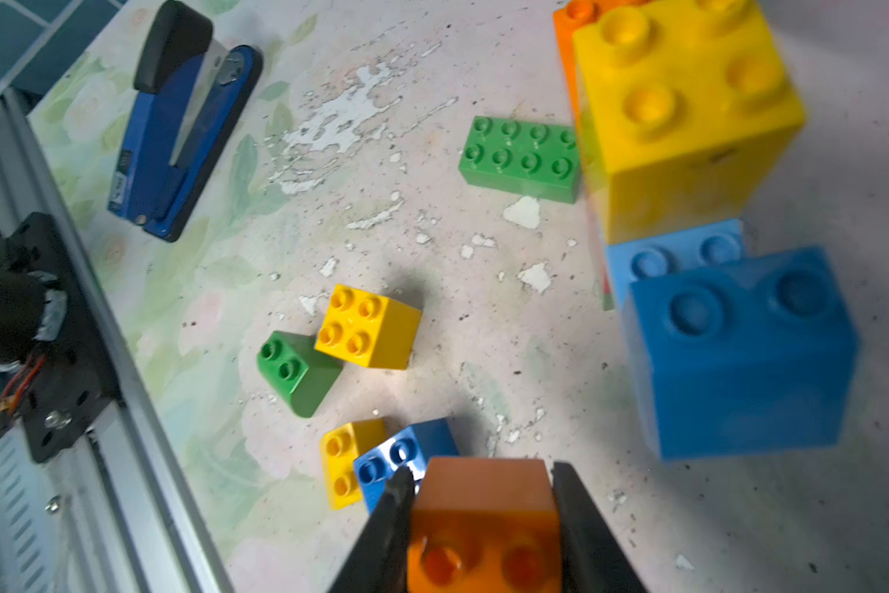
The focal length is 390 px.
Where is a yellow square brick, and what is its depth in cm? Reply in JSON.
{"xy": [691, 104], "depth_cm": 6.7}
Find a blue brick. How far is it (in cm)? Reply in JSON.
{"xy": [424, 441], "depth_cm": 17.1}
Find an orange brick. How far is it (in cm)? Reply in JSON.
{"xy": [486, 524], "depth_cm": 7.3}
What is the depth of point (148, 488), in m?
0.247
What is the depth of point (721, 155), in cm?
6.8
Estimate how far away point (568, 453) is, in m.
0.182
